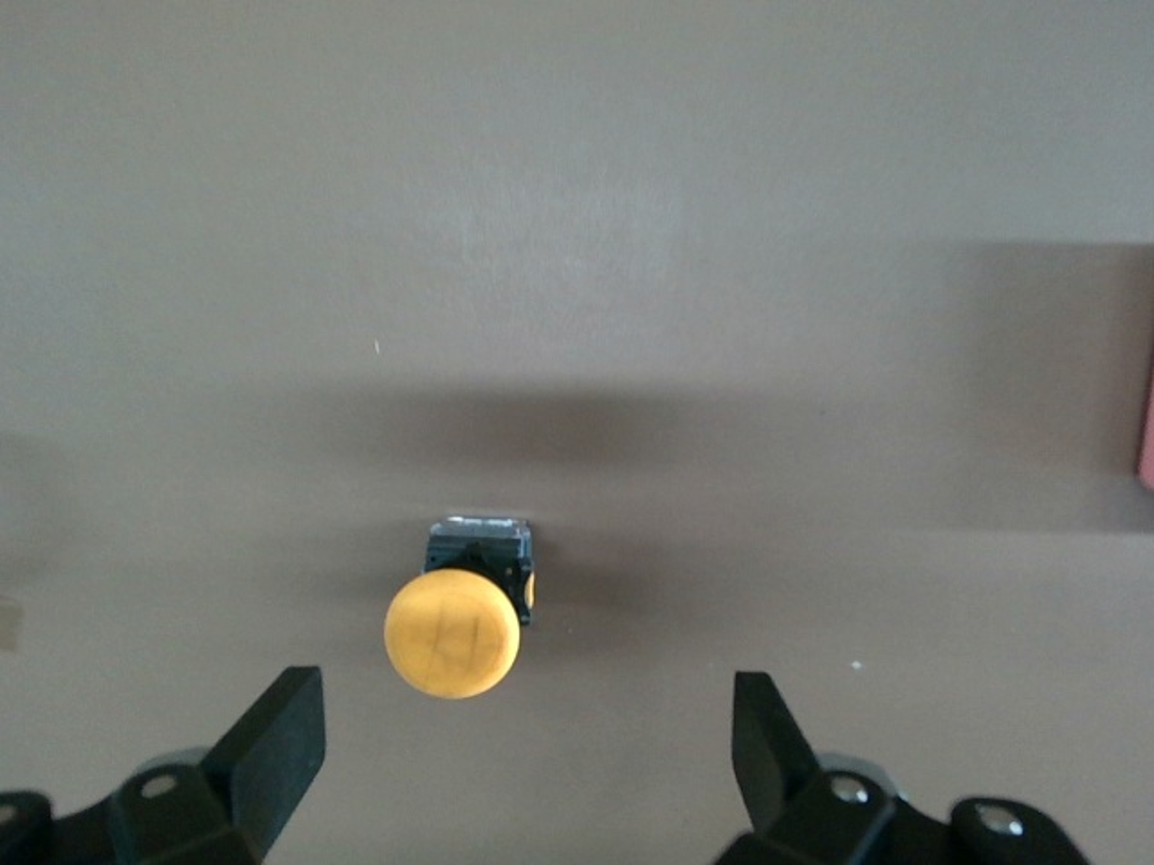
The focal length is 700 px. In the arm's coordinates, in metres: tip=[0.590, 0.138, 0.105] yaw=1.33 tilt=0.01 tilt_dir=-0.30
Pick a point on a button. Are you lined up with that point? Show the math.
Button: at (455, 631)
Where the gripper would land: (551, 552)
Error right in the image ≈ -0.025 m
Error up in the image ≈ 0.000 m
Image right, in the arm's axes = (cos(yaw), sin(yaw)) = (cos(1.33), sin(1.33)) = (0.238, 0.971)
Image up, in the arm's axes = (-sin(yaw), cos(yaw)) = (-0.971, 0.238)
Move = error right · image right + error up · image up = -0.025 · (0.238, 0.971) + 0.000 · (-0.971, 0.238) = (-0.006, -0.024) m
New position = tip + move = (0.590, 0.138) + (-0.006, -0.024) = (0.584, 0.114) m
Length of the move = √((-0.006)² + (-0.024)²) = 0.025 m
Lined up (within 0.02 m)? 0.025 ≥ 0.02, so no
